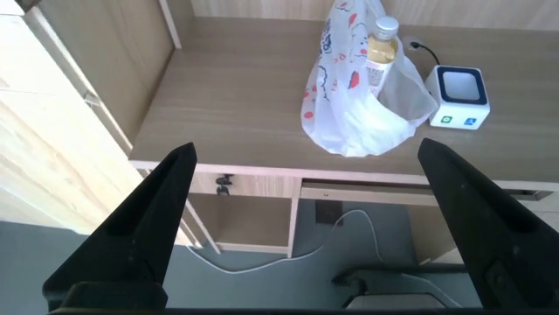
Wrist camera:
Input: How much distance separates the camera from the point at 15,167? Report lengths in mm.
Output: About 694 millimetres.
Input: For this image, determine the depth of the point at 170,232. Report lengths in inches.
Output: About 4.1 inches.
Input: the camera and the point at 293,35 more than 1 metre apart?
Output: No.
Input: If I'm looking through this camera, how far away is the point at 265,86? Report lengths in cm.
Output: About 63.4 centimetres.
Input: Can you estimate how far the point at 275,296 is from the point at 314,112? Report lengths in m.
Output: About 0.773 metres.
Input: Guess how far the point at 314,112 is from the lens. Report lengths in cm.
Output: About 53.7 centimetres.
